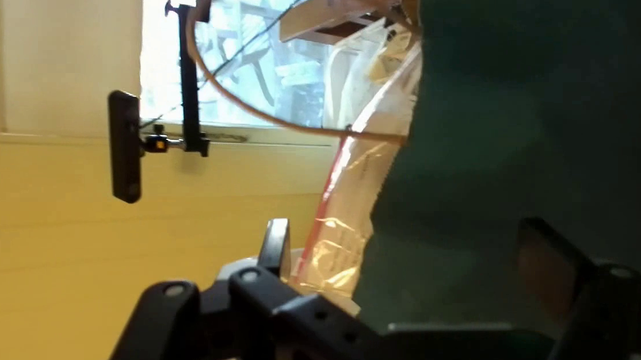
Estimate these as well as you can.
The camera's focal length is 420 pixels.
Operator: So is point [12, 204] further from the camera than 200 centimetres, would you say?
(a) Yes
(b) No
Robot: (b) No
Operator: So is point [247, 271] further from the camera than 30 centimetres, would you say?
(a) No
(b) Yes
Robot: (a) No
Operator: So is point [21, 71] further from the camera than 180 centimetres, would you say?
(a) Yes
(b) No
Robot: (b) No
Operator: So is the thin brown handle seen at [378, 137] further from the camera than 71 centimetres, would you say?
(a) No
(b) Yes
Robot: (a) No
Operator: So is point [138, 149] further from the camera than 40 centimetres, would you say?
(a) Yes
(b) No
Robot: (a) Yes
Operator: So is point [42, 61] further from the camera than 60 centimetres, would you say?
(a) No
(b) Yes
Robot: (b) Yes
